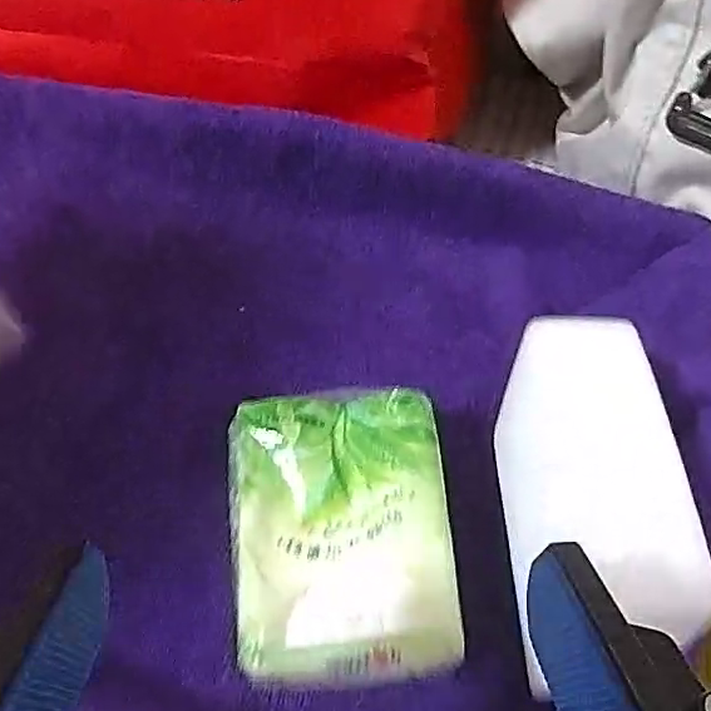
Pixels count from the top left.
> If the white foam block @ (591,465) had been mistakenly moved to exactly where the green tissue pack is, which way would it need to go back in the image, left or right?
right
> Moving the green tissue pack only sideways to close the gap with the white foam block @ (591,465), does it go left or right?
right
